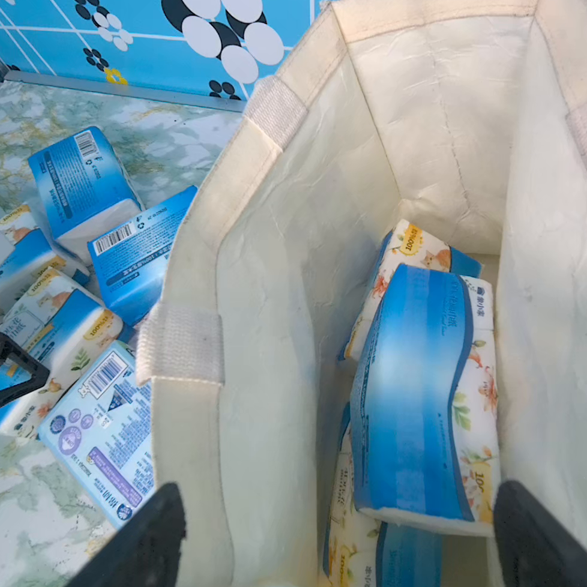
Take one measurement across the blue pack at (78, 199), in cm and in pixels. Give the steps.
Actual size ~ 9.8 cm
Edge pixels: (46, 214), (126, 177)
Size in pixels = sqrt((126 - 46)**2 + (214 - 177)**2) = 88 px
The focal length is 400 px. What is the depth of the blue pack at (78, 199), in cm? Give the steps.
Depth = focal length * actual size / size in pixels = 400 * 9.8 / 88 = 44.5 cm
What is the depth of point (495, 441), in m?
0.216
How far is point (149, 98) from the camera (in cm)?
60.8
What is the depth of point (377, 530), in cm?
27.2
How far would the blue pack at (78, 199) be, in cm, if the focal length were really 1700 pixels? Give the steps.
Depth = focal length * actual size / size in pixels = 1700 * 9.8 / 88 = 189.3 cm
